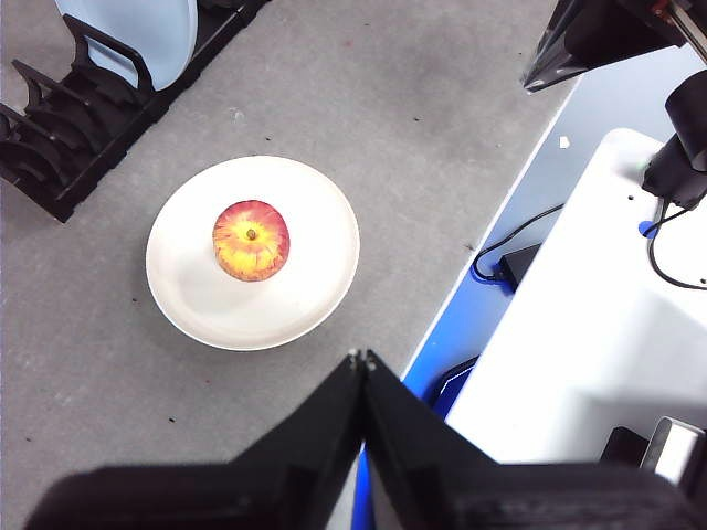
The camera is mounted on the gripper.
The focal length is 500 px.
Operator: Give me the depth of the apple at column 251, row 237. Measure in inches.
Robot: About 18.1 in
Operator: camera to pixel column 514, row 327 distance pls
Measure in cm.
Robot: About 46.9 cm
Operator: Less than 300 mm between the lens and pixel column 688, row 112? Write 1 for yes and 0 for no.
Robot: 0
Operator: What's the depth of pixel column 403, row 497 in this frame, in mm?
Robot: About 76 mm
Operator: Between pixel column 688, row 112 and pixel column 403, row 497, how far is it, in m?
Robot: About 0.476 m
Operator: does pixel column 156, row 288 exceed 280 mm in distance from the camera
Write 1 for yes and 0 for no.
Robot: 1
